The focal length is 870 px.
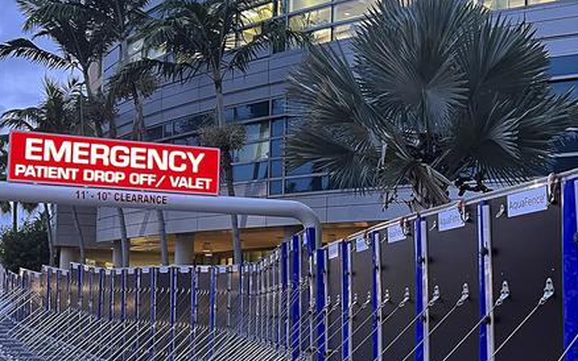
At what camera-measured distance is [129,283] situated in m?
22.5

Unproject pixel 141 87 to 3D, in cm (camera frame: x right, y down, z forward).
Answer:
(-501, -318, 3106)

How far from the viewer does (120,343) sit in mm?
21771

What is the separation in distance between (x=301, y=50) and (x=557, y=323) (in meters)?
23.4

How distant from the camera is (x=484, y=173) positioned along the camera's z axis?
1293 cm

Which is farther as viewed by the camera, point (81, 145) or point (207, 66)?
point (207, 66)

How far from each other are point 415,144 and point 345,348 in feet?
16.9

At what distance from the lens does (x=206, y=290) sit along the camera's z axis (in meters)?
17.9

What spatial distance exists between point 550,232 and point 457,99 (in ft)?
24.7

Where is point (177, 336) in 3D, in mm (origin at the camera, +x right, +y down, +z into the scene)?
(-2430, 3440, 19416)

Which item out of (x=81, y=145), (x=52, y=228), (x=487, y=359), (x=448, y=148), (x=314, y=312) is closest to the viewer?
(x=487, y=359)

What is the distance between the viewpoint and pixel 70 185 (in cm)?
1469

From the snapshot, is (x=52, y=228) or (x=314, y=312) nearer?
(x=314, y=312)

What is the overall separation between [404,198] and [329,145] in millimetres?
9328

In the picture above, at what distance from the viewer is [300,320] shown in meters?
10.2

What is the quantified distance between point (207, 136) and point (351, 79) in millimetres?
13614

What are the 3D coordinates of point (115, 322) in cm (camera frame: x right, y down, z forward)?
(-442, 365, 2288)

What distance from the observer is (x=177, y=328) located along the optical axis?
19.4 metres

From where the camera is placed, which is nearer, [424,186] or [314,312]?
[314,312]

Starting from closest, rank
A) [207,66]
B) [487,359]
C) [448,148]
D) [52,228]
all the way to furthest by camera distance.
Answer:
[487,359] < [448,148] < [207,66] < [52,228]

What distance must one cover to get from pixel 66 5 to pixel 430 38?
2293 cm

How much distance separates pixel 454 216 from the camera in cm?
598

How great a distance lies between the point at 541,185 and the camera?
15.8 ft
